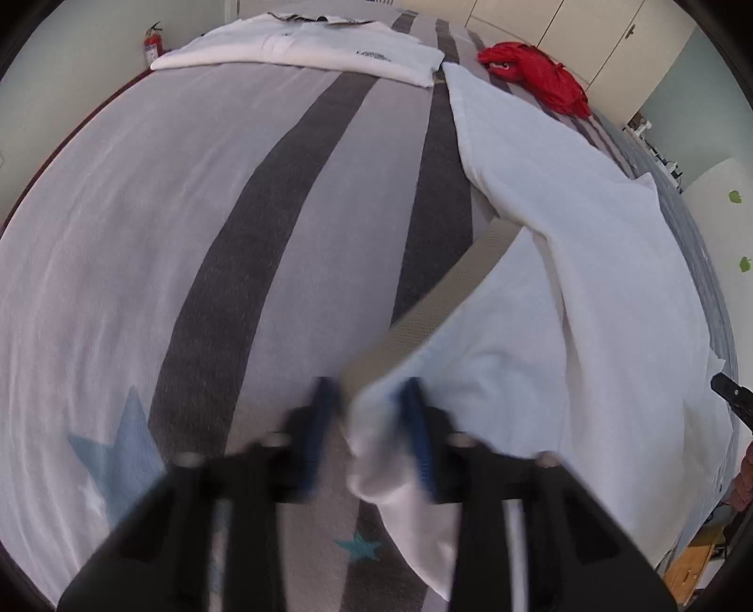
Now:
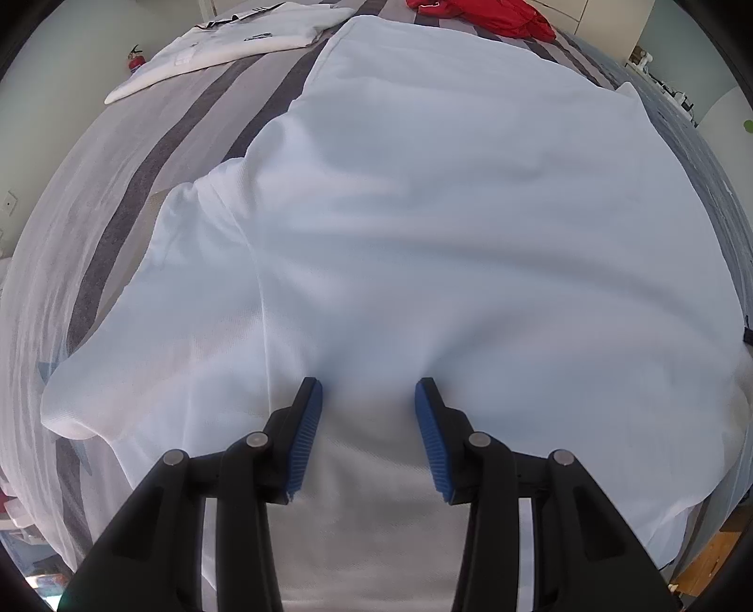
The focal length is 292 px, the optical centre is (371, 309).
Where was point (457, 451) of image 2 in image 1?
on the gripper
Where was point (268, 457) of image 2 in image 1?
on the gripper
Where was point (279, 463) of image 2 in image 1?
on the gripper
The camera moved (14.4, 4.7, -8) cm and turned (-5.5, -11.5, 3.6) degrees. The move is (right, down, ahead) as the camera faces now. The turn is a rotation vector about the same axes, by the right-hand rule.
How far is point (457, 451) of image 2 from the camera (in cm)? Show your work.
Match in image 1: it moves with the camera, so can't triangulate
Estimated depth ~ 7.1 cm
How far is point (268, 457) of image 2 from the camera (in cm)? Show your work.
Match in image 1: it moves with the camera, so can't triangulate
Estimated depth ~ 6.8 cm
